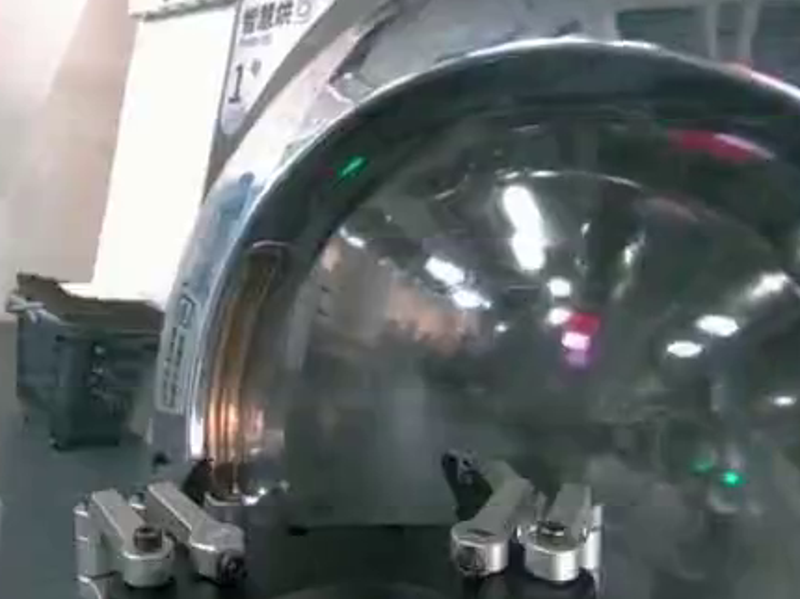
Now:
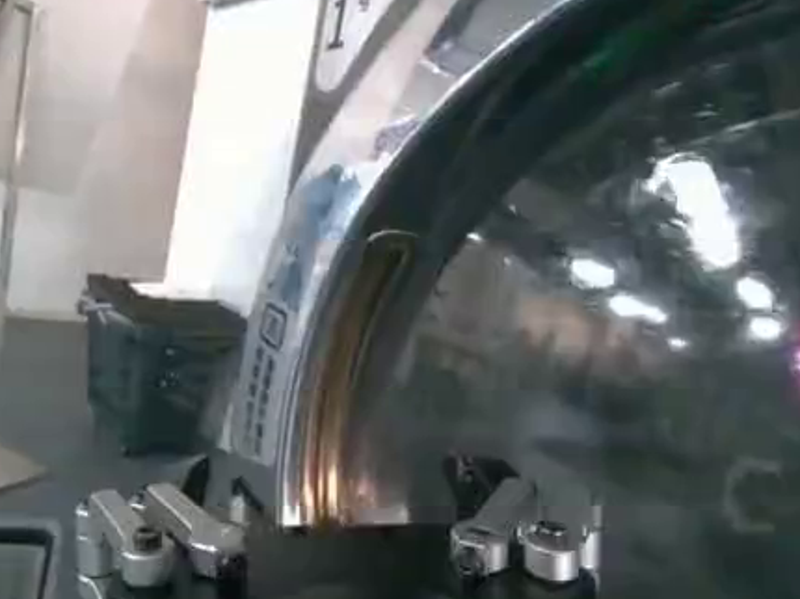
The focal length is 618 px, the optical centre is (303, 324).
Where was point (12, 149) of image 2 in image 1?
out of view
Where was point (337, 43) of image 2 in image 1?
[235, 94]
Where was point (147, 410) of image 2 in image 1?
[77, 404]
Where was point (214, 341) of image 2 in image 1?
[141, 338]
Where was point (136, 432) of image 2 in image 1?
[66, 427]
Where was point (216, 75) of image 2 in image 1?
[146, 84]
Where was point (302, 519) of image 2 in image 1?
[202, 453]
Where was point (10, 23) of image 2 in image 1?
out of view
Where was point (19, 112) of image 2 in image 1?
out of view
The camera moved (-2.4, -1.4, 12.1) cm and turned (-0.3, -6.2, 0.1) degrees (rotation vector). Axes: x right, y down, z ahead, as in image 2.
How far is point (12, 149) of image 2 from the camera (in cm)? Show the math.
Same point in image 1: out of view, so can't triangulate
Depth by eye ≈ 132.7 cm
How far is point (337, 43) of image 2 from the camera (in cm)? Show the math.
Same point in image 1: (235, 94)
Lens distortion: small
With the camera's turn undone = (235, 94) rotated by (0.3, 6.2, -0.1) degrees = (302, 92)
Shift in y = 92 - 43 = 49 px
Pixels from centre = 92 - 324 = -232 px
Depth = (focal length * move down - pixels from centre * move ahead) / shift = (618 * (-1.4) - (-232) * 12.1) / 49 = (-865.2 - (-2807.2)) / 49 = 1942 / 49 = 39.6 cm
